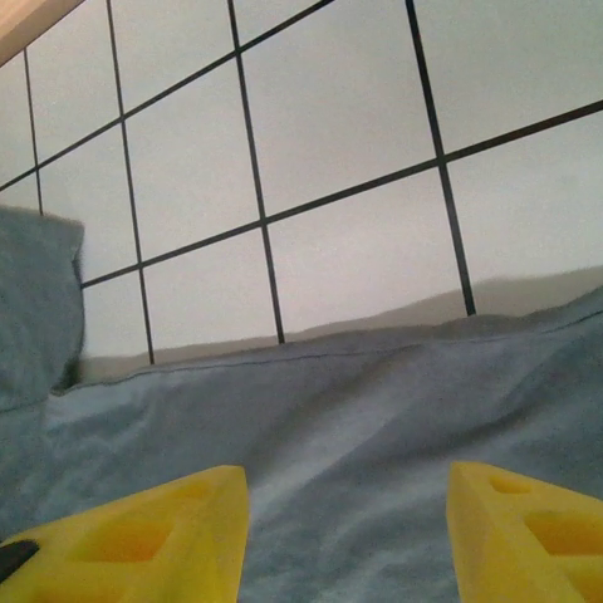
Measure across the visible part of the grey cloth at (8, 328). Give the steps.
Actual size ≈ 15.7 cm
Edges: (8, 209), (8, 408)
Size in the image = 408 - 209 = 199 px
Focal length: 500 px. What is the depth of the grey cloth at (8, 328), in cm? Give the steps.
Distance = focal length × actual size / size in the image = 500 × 15.7 / 199 = 39.4 cm
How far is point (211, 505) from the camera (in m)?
0.07
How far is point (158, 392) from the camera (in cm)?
30.0
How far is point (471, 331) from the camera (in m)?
0.21
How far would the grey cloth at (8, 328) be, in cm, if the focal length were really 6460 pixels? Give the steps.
Distance = focal length × actual size / size in the image = 6460 × 15.7 / 199 = 509.7 cm
